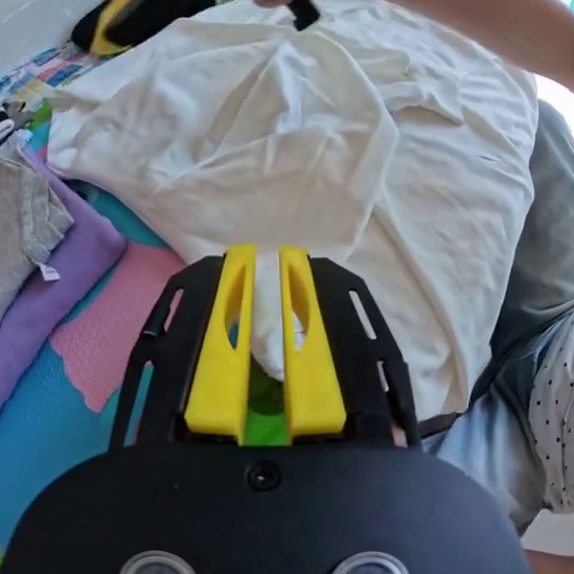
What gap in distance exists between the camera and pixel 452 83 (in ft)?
0.958

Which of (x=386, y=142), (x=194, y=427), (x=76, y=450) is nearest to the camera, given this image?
(x=194, y=427)

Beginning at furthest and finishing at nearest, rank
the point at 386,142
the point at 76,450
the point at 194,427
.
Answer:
the point at 386,142
the point at 76,450
the point at 194,427

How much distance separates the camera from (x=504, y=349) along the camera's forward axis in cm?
48.4

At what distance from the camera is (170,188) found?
23.3cm

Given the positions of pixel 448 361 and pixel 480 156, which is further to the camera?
pixel 480 156

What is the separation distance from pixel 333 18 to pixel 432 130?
35.0cm

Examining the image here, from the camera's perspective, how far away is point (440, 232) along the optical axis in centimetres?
25.3

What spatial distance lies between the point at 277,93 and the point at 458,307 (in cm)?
27.2

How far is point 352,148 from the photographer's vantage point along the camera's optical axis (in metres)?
0.243

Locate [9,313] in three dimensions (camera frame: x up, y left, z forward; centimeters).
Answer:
(-3.3, 23.3, 18.3)

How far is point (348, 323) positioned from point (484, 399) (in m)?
0.509

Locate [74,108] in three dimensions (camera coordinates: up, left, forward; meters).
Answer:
(0.261, 0.325, 0.318)

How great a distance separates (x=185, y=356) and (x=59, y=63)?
81.8cm

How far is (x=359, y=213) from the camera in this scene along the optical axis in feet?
0.805

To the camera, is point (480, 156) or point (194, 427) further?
point (480, 156)

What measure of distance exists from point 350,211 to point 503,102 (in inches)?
13.78

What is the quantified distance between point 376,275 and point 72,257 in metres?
0.261

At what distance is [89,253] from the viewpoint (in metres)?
0.215

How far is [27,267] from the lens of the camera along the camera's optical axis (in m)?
0.181

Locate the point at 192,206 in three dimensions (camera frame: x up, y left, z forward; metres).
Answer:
(0.066, 0.079, 0.231)

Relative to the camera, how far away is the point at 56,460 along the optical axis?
0.187 meters

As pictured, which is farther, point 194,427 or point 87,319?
point 87,319
